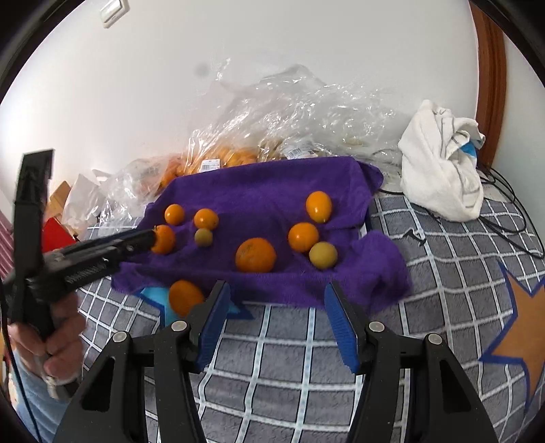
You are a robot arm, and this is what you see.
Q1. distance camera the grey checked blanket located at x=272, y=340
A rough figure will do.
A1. ~168 mm.

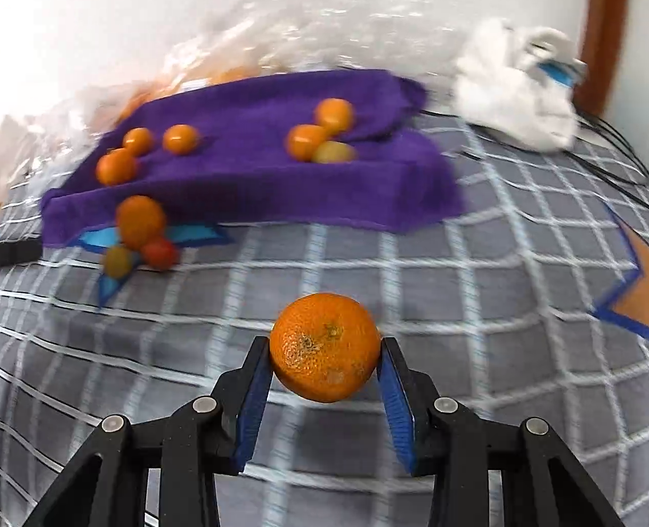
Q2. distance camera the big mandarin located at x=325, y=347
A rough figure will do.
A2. ~101 mm.

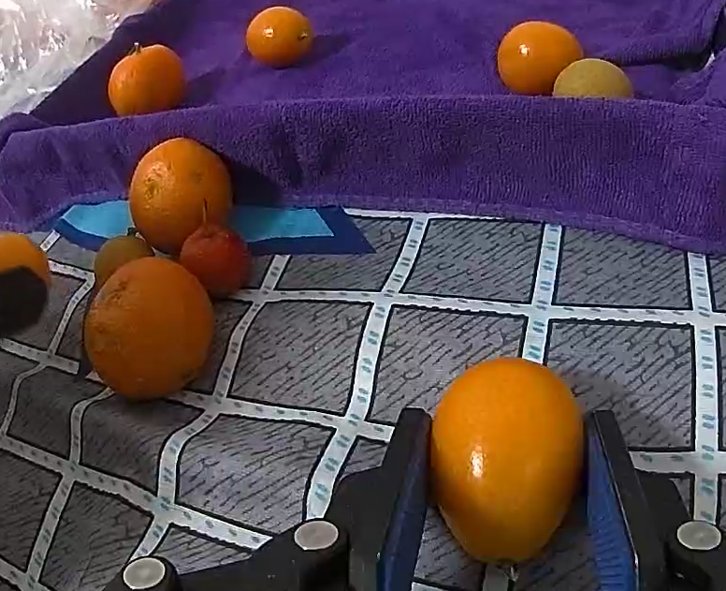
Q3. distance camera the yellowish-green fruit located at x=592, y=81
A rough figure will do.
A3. ~168 mm.

